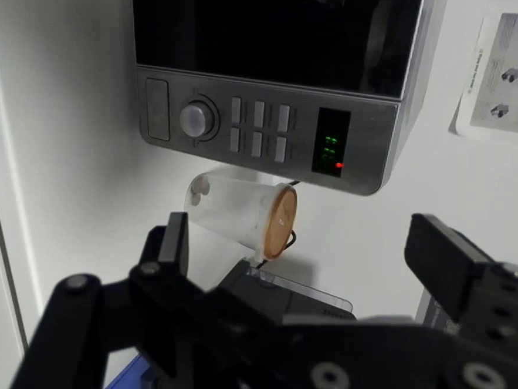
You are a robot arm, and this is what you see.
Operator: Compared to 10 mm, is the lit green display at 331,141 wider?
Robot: yes
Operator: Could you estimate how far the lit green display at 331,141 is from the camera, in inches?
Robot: About 12 in.
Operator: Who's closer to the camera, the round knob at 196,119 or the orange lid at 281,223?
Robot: Looks like the round knob.
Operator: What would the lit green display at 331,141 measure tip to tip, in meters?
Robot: I'd put the lit green display at 331,141 at 0.05 m.
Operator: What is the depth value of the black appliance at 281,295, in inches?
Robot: I'd say 30 in.
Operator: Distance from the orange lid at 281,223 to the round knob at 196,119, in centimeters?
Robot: I'd say 22 cm.
